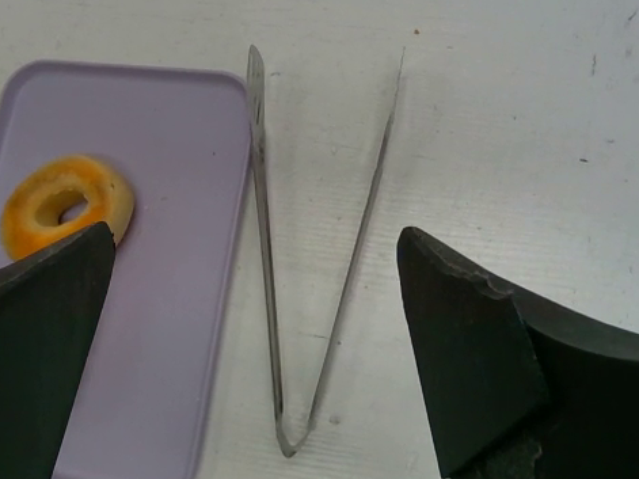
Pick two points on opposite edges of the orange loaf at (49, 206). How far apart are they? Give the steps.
Real span ≈ 9.3 cm
Opposite edges: (2, 214), (132, 193)
Span in pixels = √((132 − 2)² + (214 − 193)²) = 132 px
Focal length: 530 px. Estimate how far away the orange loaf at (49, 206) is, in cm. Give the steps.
Depth = focal length × real span / span in pixels = 530 × 9.3 / 132 = 37.3 cm
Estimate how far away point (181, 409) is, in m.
0.358
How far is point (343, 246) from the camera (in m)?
0.366
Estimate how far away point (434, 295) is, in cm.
11.7
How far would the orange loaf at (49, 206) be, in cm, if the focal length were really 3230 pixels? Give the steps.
Depth = focal length × real span / span in pixels = 3230 × 9.3 / 132 = 227.6 cm
